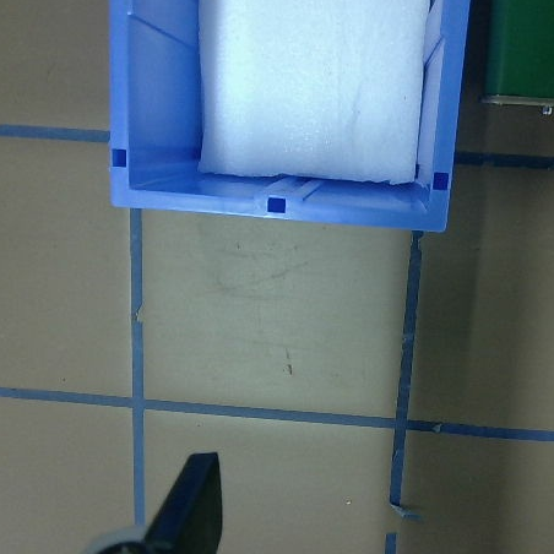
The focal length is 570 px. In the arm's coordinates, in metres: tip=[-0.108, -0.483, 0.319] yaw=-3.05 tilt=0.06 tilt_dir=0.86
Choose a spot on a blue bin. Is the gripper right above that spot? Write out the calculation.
Blue bin: pixel (155, 63)
Spot straight below the gripper: (380, 269)
Offset right in the picture ≈ -0.140 m
Offset up in the picture ≈ 0.152 m
Picture right, in the arm's axes = (cos(yaw), sin(yaw)) = (cos(-3.05), sin(-3.05)) = (-0.996, -0.091)
Picture up, in the arm's axes = (-sin(yaw), cos(yaw)) = (0.091, -0.996)
Move = offset right × picture right + offset up × picture up = -0.140 × (-0.996, -0.091) + 0.152 × (0.091, -0.996) = (0.153, -0.139) m
Target = tip + move = (-0.108, -0.483) + (0.153, -0.139) = (0.045, -0.622) m
Length of the move = √(0.153² + (-0.139)²) = 0.207 m
Lined up (within 0.02 m)? 0.207 ≥ 0.02, so no
